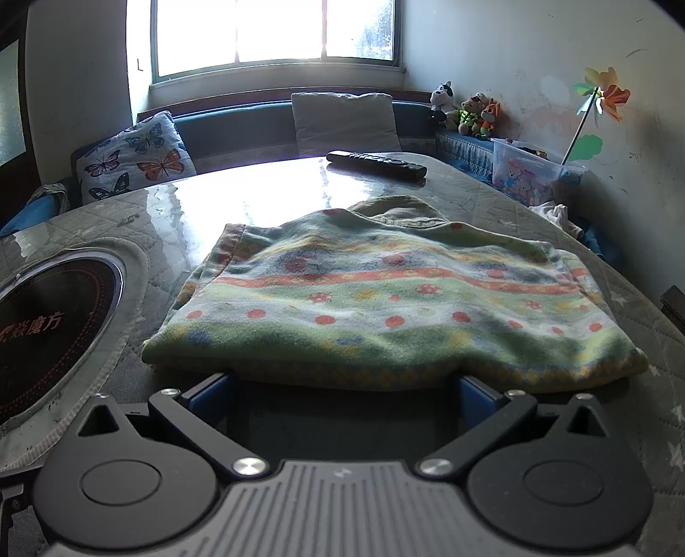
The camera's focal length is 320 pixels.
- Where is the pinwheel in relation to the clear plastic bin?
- Sticking up from the bin
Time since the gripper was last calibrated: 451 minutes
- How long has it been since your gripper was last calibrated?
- 451 minutes
- Checking: how far is the spot at (411,32) from the garment @ (385,300)?
- Roughly 284.9cm.
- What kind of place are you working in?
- You are in a living area of a home, with a seat running along the wall beneath a bright window.
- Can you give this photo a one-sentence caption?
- A gripper reaches toward a colourful patterned piece of clothing lying on a table in a sunlit room.
